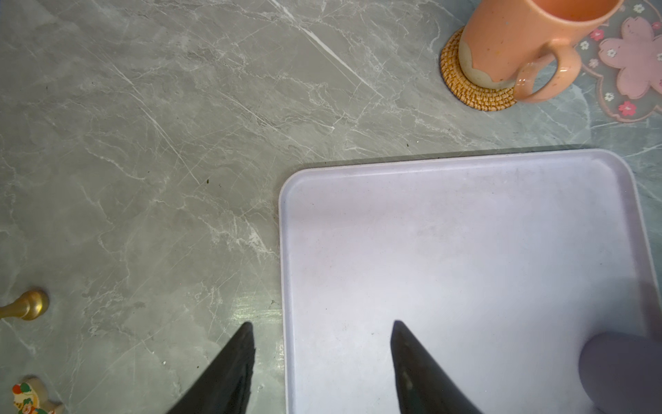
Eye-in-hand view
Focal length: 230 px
remaining TCP advance to the orange mug? Measure in inches. Number only. -> 6.9
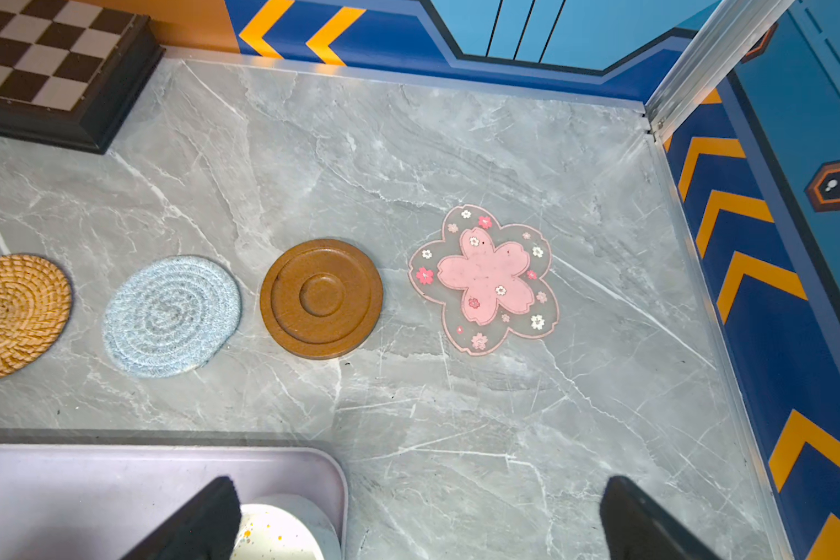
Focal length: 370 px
remaining TCP advance to the wooden disc at (323,289)? Measure in inches. Number only. -> 9.8
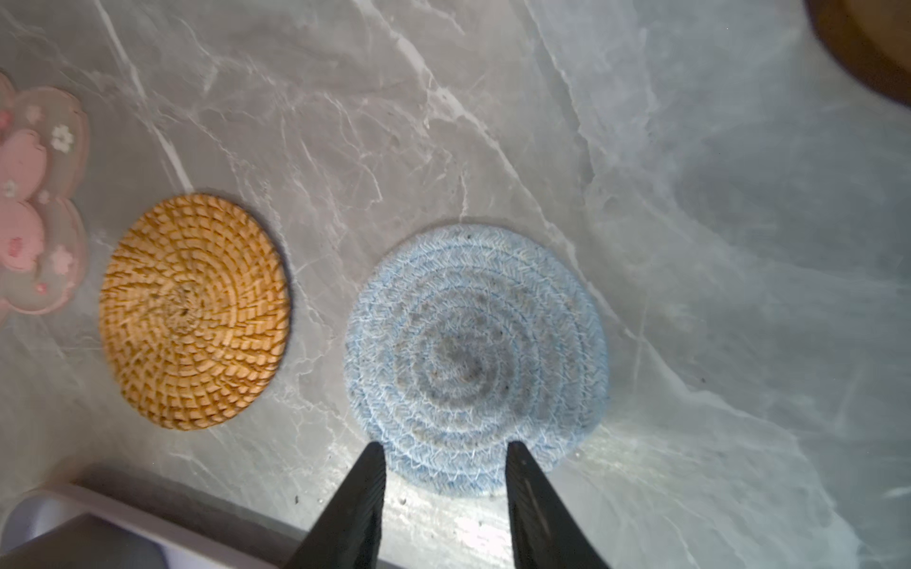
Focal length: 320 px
remaining TCP advance to the rattan coaster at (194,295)? Measure in inches. Number only. -> 2.9
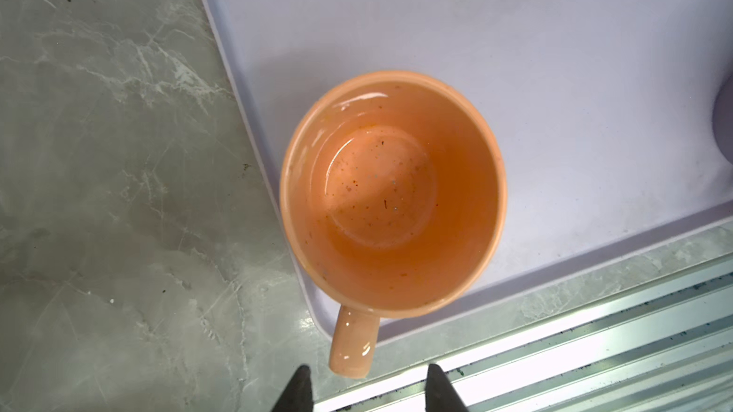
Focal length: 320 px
remaining TCP advance to the orange cup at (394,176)? Measure in inches. Number only. -> 5.0
